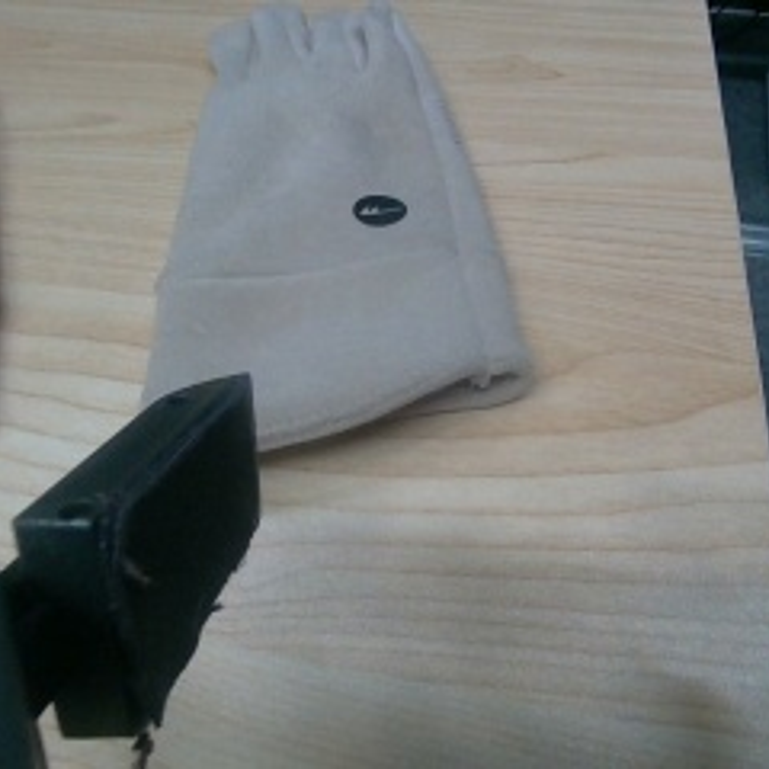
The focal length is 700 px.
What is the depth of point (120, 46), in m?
0.309
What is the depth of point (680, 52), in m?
0.294
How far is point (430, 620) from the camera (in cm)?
12.4
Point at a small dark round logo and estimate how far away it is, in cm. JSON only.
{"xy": [379, 209], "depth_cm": 19.7}
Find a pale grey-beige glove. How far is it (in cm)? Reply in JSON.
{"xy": [334, 289], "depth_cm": 18.0}
